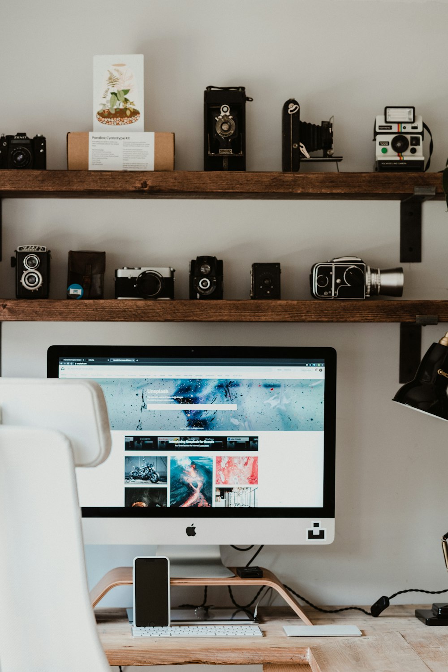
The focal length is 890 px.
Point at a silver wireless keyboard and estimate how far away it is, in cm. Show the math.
Location: (200, 631)
Edges: (132, 632), (260, 631)
Size in the image = sqrt((260 - 132)^2 + (632 - 631)^2) = 128 px
Real size: about 27.4 cm
Distance = focal length * real size / size in the image = 890 * 27.4 / 128 = 190.5 cm
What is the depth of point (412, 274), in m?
2.187
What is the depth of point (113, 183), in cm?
202.1
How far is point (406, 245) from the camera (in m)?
2.181
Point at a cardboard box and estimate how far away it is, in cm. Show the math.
Location: (83, 151)
Edges: (67, 151), (173, 151)
Size in the image = 173 - 67 = 106 px
Real size: about 24.7 cm
Distance = focal length * real size / size in the image = 890 * 24.7 / 106 = 207.4 cm
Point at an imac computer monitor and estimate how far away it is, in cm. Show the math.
Location: (209, 444)
Edges: (80, 422), (333, 454)
Size in the image = sqrt((333 - 80)^2 + (454 - 422)^2) = 255 px
Real size: about 57.1 cm
Distance = focal length * real size / size in the image = 890 * 57.1 / 255 = 199.3 cm
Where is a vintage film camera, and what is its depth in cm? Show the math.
Location: (353, 279)
Edges: (309, 277), (402, 282)
Size in the image = sqrt((402 - 309)^2 + (282 - 277)^2) = 93 px
Real size: about 21.5 cm
Distance = focal length * real size / size in the image = 890 * 21.5 / 93 = 205.8 cm
